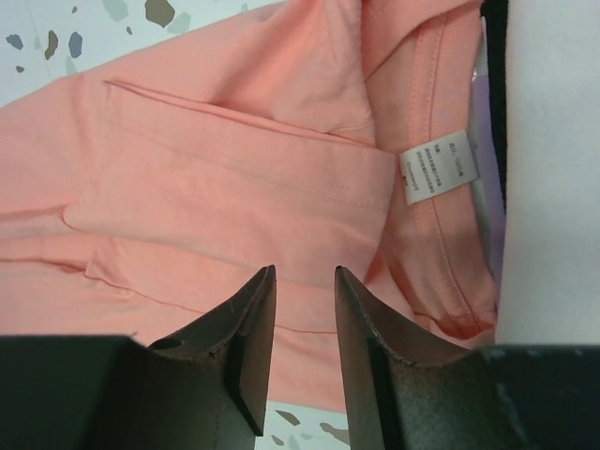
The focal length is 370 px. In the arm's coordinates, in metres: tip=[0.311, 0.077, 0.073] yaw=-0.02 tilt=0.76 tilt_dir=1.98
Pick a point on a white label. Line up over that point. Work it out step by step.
White label: pixel (434, 168)
Spot straight below the gripper: (338, 247)
Gap right in the picture ~ 0.045 m
Gap up in the picture ~ 0.042 m
Picture right, in the arm's axes = (cos(yaw), sin(yaw)) = (cos(-0.02), sin(-0.02)) = (1.000, -0.020)
Picture up, in the arm's axes = (-sin(yaw), cos(yaw)) = (0.020, 1.000)
Move = gap right * picture right + gap up * picture up = 0.045 * (1.000, -0.020) + 0.042 * (0.020, 1.000) = (0.046, 0.041) m
Goal = tip + move = (0.311, 0.077) + (0.046, 0.041) = (0.357, 0.118) m
Length of the move = sqrt(0.046**2 + 0.041**2) = 0.062 m
Lined up before the move (within 0.02 m)? 0.062 >= 0.02, so no
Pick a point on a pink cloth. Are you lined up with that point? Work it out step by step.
Pink cloth: pixel (228, 150)
Spot straight below the gripper: (338, 247)
Gap right in the picture ~ -0.059 m
Gap up in the picture ~ 0.050 m
Picture right, in the arm's axes = (cos(yaw), sin(yaw)) = (cos(-0.02), sin(-0.02)) = (1.000, -0.020)
Picture up, in the arm's axes = (-sin(yaw), cos(yaw)) = (0.020, 1.000)
Move = gap right * picture right + gap up * picture up = -0.059 * (1.000, -0.020) + 0.050 * (0.020, 1.000) = (-0.058, 0.051) m
Goal = tip + move = (0.311, 0.077) + (-0.058, 0.051) = (0.253, 0.128) m
Length of the move = sqrt((-0.058)**2 + 0.051**2) = 0.077 m
Lined up (within 0.02 m)? 0.077 >= 0.02, so no
